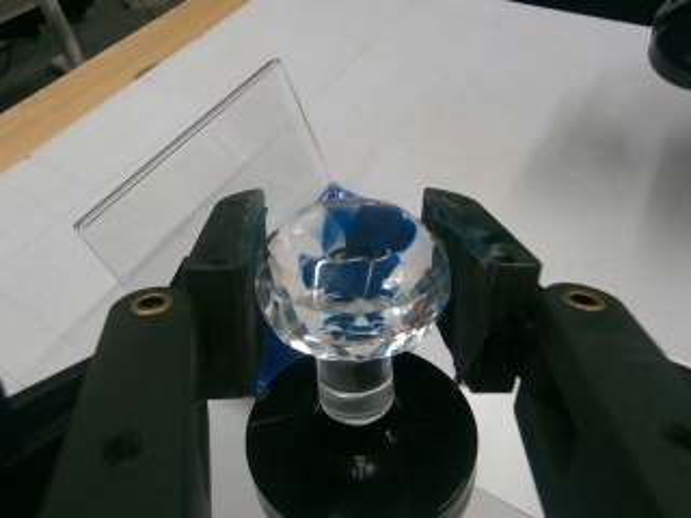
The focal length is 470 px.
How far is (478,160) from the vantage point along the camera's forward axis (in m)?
0.335

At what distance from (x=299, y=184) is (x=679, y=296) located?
0.224 m

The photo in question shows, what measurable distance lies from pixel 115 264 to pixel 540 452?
17.5cm

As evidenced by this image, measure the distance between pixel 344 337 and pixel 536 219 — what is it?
0.251m

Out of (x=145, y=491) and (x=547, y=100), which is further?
(x=547, y=100)

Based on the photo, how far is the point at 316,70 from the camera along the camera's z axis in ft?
1.325

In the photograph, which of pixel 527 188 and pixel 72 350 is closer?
pixel 72 350

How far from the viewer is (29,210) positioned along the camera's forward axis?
303mm

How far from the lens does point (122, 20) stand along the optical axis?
1828mm

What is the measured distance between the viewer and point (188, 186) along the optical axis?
0.714 ft

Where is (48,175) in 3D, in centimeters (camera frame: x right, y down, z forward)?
(-21.3, -6.0, 32.3)

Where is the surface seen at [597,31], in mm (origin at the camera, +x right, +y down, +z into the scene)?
(232, -211, 444)

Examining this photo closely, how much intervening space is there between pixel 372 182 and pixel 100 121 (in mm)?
223

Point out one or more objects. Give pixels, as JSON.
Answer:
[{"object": "faceted crystal knob", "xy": [353, 283]}]

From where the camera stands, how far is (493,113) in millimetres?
368

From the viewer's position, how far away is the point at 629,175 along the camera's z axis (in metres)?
0.326

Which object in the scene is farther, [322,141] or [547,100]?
[547,100]

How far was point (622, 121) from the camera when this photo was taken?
361mm
